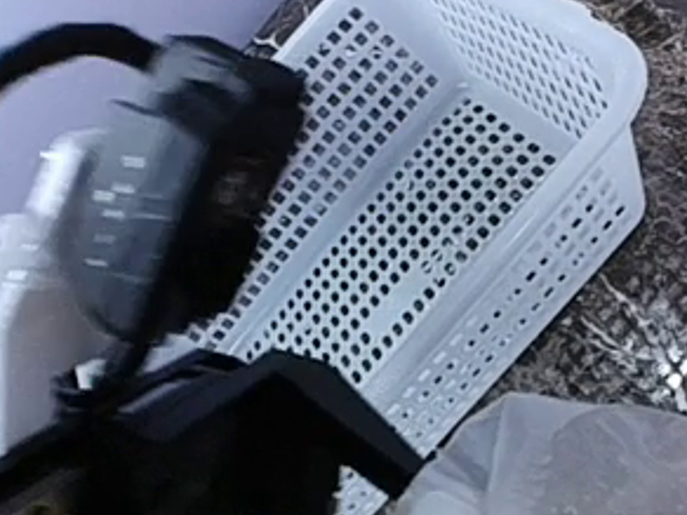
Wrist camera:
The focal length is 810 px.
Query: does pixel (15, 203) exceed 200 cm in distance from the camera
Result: no
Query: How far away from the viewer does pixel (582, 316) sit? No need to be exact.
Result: From the viewpoint of this photo, pixel (582, 316) is 39 cm away.
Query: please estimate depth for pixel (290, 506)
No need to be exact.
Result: The camera is separated from pixel (290, 506) by 20 cm.
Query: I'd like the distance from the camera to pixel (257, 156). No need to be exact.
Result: Along the camera's viewing axis, pixel (257, 156) is 14 cm out.
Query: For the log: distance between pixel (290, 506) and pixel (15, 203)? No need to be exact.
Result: Taking depth into account, pixel (290, 506) and pixel (15, 203) are 71 cm apart.
